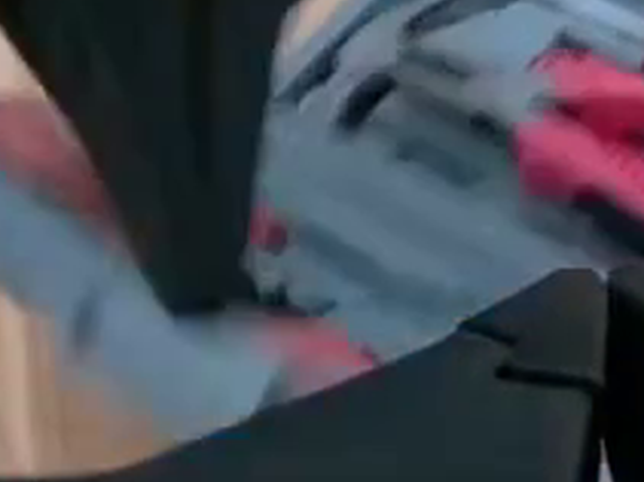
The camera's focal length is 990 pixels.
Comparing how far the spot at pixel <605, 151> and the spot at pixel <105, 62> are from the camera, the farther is the spot at pixel <605, 151>.
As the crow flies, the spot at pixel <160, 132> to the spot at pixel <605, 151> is 0.151 m.
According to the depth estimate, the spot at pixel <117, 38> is 0.161 m from the camera.
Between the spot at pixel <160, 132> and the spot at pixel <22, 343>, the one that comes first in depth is the spot at pixel <160, 132>.
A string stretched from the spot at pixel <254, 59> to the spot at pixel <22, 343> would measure 0.176 m.
